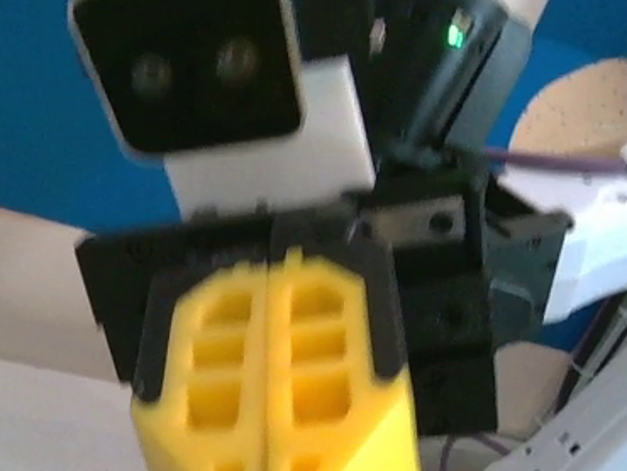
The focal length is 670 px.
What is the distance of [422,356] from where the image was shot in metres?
0.169

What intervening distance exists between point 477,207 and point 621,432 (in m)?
0.313

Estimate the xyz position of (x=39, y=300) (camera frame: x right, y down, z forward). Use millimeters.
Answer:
(-283, 67, 666)

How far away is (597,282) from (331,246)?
200 mm

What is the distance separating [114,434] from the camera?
22.87 inches

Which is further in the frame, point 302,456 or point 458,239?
point 458,239

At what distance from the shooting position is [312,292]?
133 millimetres

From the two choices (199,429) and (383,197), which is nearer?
(199,429)

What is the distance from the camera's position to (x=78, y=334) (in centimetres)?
68.2

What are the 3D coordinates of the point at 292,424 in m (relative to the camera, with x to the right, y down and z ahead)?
(-0.004, 0.031, 0.107)

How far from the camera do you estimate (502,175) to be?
1.042 ft

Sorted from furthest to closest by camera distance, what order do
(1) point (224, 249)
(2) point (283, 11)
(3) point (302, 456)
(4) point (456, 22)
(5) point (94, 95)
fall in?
(5) point (94, 95), (4) point (456, 22), (1) point (224, 249), (2) point (283, 11), (3) point (302, 456)

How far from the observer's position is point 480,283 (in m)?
0.167

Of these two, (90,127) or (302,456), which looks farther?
(90,127)

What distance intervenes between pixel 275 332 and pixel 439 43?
0.418 feet

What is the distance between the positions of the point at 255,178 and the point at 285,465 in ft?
0.257

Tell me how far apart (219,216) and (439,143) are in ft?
0.333

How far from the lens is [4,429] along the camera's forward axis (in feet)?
1.768

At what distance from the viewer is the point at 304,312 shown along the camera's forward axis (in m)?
0.133

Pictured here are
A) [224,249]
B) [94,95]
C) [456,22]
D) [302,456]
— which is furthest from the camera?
[94,95]

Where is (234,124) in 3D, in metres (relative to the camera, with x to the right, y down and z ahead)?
(-0.017, -0.023, 0.142)

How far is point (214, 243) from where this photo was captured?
15.8 cm

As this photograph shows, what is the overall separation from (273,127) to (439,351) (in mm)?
70
